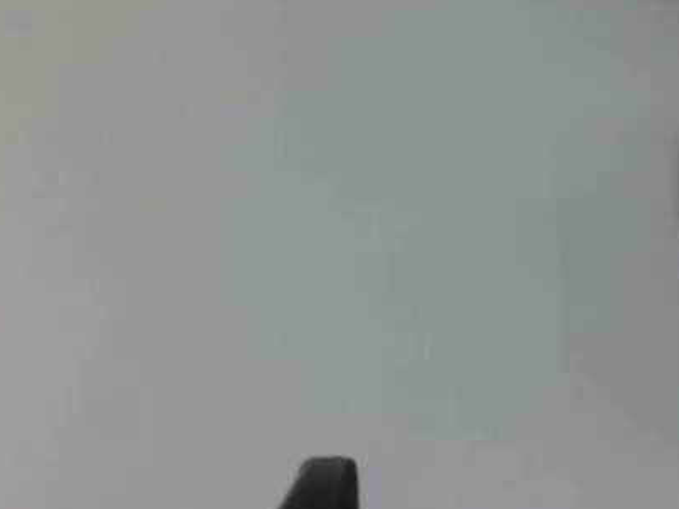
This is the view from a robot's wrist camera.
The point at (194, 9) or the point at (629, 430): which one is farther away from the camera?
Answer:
point at (194, 9)
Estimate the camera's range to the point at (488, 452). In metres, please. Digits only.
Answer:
0.436
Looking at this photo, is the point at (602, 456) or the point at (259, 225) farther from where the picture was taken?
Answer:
point at (259, 225)
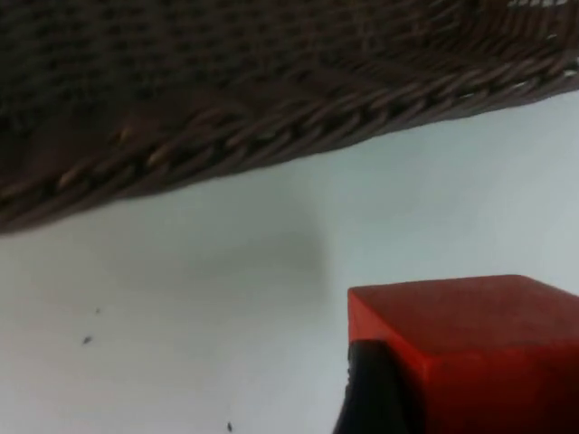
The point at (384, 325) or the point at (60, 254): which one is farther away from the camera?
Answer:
point at (60, 254)
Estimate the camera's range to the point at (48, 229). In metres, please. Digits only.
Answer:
0.208
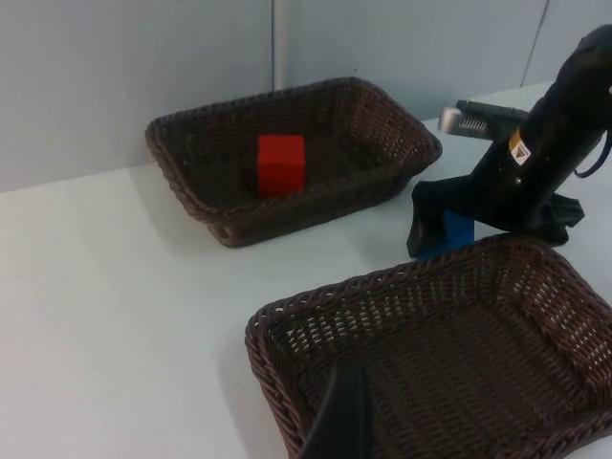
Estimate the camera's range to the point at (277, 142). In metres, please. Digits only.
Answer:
0.631
